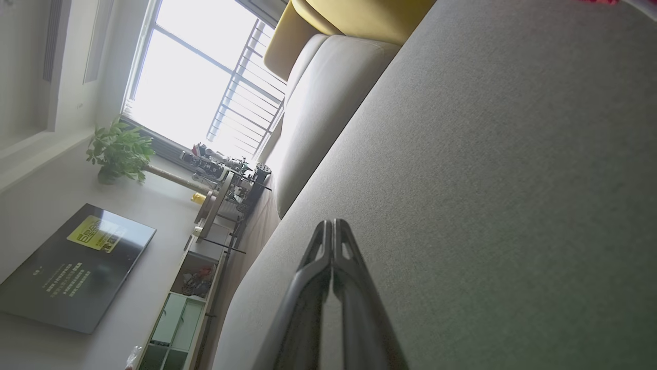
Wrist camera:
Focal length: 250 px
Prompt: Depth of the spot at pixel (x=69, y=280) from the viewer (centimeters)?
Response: 208.5 centimeters

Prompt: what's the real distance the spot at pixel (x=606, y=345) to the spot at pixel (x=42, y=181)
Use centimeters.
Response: 397.3 centimeters

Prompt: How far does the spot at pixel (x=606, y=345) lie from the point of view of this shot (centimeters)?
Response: 9.6 centimeters

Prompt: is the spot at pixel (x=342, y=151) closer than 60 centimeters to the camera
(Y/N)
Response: Y

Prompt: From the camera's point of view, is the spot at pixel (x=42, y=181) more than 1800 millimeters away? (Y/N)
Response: Y

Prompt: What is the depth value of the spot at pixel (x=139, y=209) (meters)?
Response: 2.952 meters

